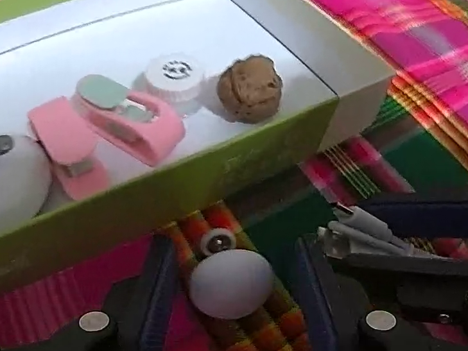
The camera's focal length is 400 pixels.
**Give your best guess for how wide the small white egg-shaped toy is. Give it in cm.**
about 2.7 centimetres

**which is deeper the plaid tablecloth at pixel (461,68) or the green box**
the plaid tablecloth

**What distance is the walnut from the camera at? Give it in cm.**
about 16.4 centimetres

